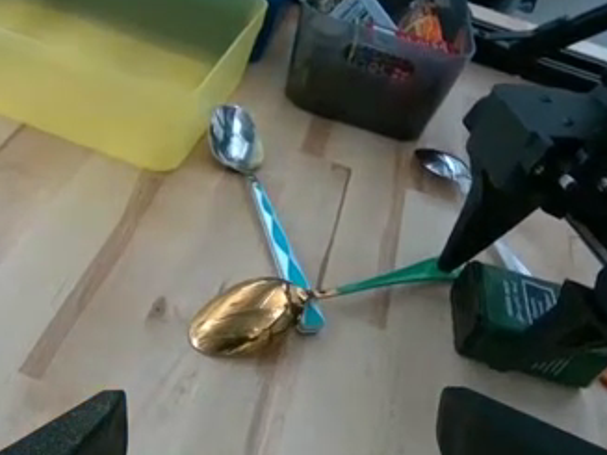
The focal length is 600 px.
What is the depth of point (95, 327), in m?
0.317
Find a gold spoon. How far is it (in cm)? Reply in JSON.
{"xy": [245, 320], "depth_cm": 32.1}
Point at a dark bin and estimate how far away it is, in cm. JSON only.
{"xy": [372, 80], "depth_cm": 47.3}
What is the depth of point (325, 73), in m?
0.479
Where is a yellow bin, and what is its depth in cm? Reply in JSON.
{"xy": [34, 62], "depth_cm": 37.8}
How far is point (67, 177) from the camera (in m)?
0.390
